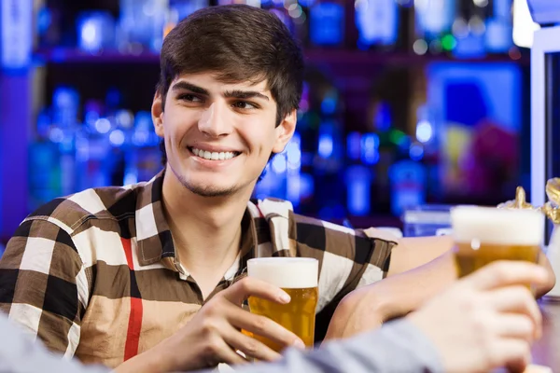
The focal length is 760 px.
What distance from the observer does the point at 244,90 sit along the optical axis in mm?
1641

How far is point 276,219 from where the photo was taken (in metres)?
1.81

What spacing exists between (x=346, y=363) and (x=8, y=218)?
114 inches

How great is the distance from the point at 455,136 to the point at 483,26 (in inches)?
20.5

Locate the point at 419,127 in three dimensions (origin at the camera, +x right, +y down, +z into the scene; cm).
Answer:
(66, -28, 359)

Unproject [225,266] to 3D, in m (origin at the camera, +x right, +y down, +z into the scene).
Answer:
(-0.12, 0.18, 1.74)

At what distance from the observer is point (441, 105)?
3.77 meters

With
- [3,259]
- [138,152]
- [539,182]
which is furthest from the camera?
[138,152]

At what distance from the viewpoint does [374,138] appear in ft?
11.5

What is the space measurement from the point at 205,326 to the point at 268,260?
128 mm

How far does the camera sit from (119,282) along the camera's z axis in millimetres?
1565

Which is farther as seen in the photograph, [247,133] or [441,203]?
[441,203]

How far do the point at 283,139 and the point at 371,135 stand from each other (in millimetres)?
1674

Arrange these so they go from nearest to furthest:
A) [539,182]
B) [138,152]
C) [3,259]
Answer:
[3,259] → [539,182] → [138,152]

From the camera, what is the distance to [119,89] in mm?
3596

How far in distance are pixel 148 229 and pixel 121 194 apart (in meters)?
0.12

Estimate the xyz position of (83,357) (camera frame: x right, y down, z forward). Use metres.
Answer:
(-0.40, 0.35, 1.55)

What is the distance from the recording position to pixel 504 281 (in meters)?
0.75

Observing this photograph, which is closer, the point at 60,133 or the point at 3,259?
the point at 3,259

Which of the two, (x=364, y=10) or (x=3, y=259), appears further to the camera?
(x=364, y=10)

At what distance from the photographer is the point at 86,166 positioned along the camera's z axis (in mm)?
3340

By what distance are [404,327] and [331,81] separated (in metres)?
2.95

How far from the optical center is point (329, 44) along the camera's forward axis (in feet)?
11.4
